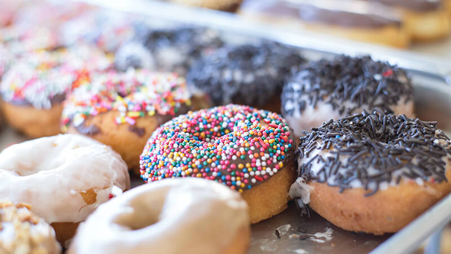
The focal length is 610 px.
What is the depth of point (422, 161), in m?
0.335
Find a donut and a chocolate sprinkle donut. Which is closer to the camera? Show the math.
Donut: pixel (227, 154), depth ≈ 35.6 cm
Chocolate sprinkle donut: pixel (346, 85), depth ≈ 41.0 cm
Comparison: 35.6 < 41.0
Answer: donut
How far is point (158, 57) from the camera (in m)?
0.512
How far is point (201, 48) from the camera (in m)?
0.521
